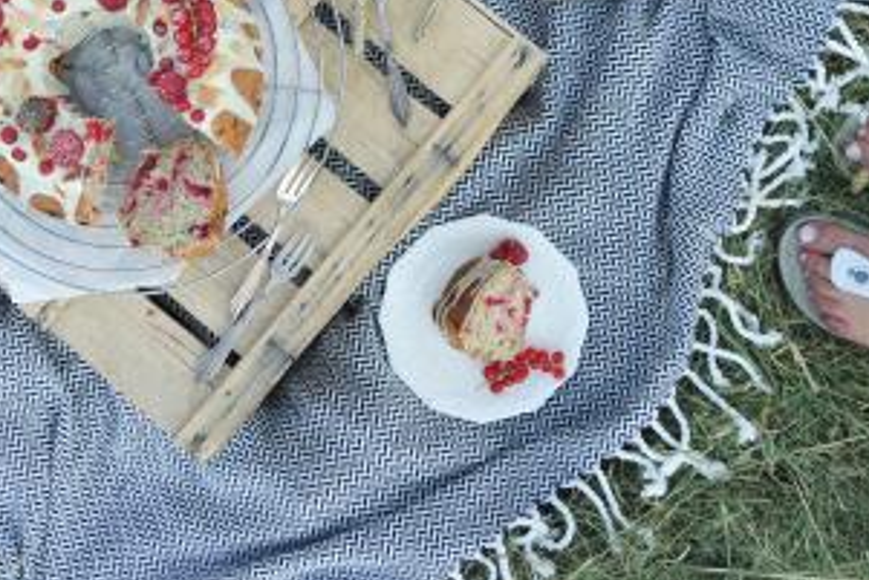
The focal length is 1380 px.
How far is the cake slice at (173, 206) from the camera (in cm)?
101.6
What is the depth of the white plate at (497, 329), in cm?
124.1
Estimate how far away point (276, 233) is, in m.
1.128
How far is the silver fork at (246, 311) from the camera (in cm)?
114.6
